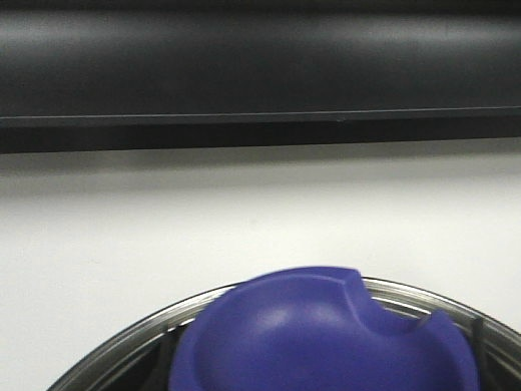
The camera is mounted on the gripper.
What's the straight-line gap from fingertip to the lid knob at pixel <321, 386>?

0.013 meters away.

